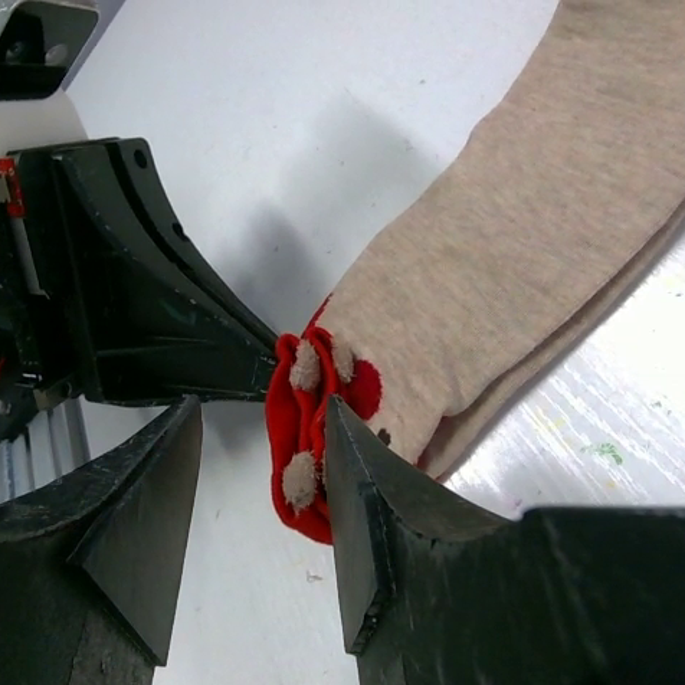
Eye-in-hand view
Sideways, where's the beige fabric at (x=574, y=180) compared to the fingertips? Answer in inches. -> right 4.0 in
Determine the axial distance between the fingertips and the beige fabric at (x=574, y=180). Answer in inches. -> 3.1 in
